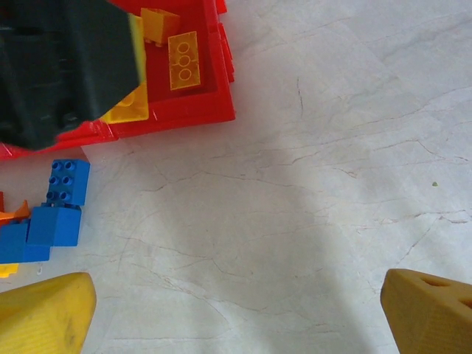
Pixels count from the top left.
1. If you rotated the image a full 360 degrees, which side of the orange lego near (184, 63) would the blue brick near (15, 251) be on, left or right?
Left
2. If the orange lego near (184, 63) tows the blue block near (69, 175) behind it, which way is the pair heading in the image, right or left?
Right
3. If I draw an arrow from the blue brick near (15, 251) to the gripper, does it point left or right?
Right
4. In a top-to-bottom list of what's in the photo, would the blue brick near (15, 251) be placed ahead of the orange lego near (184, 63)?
No
